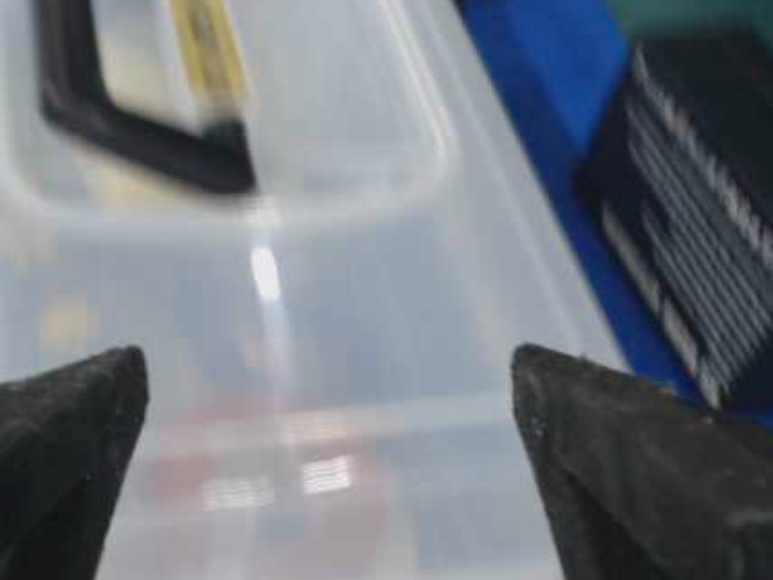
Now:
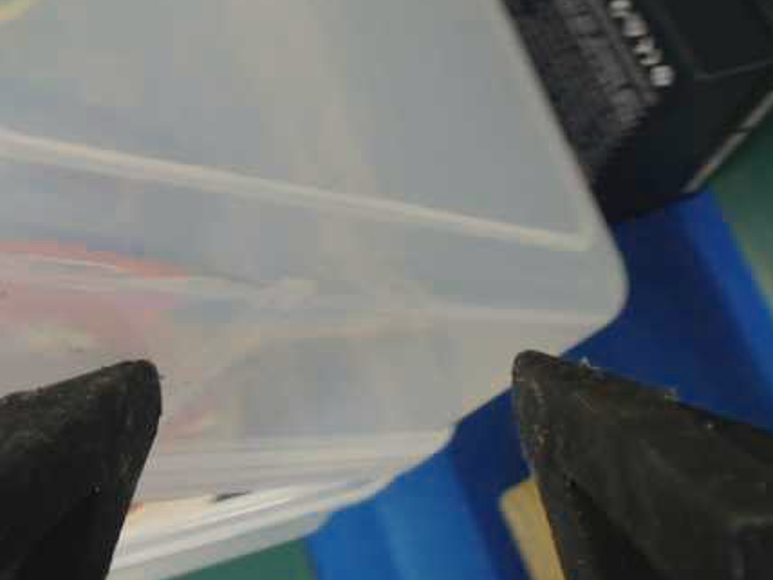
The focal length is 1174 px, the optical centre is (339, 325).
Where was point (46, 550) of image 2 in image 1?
on the gripper
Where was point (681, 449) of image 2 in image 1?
on the gripper
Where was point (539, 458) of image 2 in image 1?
on the gripper
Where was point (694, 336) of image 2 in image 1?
out of view
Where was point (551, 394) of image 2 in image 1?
on the gripper
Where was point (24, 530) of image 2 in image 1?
on the gripper
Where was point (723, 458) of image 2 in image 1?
on the gripper
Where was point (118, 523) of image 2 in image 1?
on the gripper
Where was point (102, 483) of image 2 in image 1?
on the gripper
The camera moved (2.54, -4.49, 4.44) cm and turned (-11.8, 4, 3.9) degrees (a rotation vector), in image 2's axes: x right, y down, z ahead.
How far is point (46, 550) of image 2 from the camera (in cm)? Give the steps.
Match in image 1: it moves with the camera, so can't triangulate
Estimated depth ≈ 12.8 cm
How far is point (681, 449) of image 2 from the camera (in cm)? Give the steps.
Match in image 1: it moves with the camera, so can't triangulate
Estimated depth ≈ 10.6 cm
